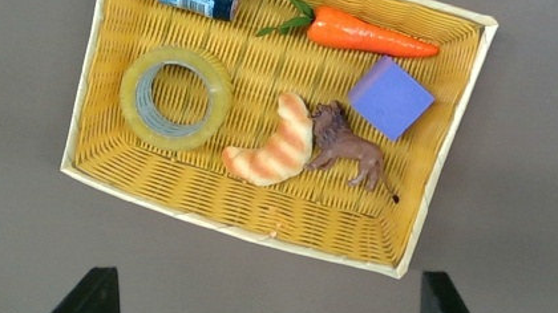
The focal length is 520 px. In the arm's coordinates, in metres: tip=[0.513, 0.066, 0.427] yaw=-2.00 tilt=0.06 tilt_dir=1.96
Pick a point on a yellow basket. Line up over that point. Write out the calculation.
Yellow basket: pixel (93, 49)
Spot straight below the gripper: (311, 88)
Offset right in the picture ≈ -0.223 m
Offset up in the picture ≈ 0.051 m
Picture right, in the arm's axes = (cos(yaw), sin(yaw)) = (cos(-2.00), sin(-2.00)) = (-0.416, -0.909)
Picture up, in the arm's axes = (-sin(yaw), cos(yaw)) = (0.909, -0.416)
Move = offset right * picture right + offset up * picture up = -0.223 * (-0.416, -0.909) + 0.051 * (0.909, -0.416) = (0.139, 0.181) m
New position = tip + move = (0.513, 0.066) + (0.139, 0.181) = (0.652, 0.247) m
Distance to move = sqrt(0.139^2 + 0.181^2) = 0.228 m
Already lined up (within 0.02 m)? 0.228 >= 0.02, so no
